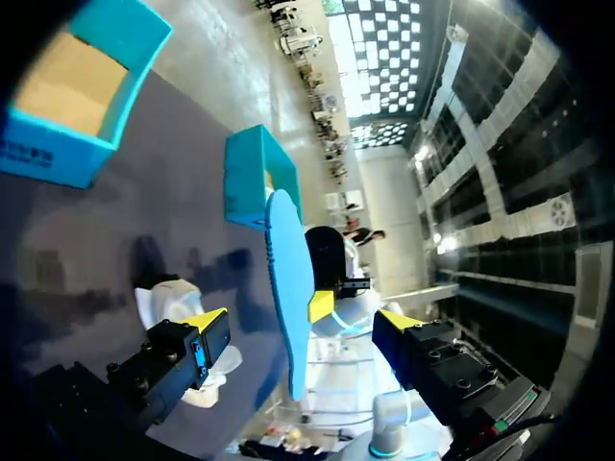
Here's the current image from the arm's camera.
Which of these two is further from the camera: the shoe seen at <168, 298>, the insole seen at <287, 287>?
The shoe
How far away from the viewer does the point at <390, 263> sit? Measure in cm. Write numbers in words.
Seven hundred thirty centimetres
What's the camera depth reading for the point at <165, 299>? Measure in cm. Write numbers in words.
Twenty-four centimetres
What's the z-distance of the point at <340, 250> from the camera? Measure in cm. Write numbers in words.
Twenty-nine centimetres
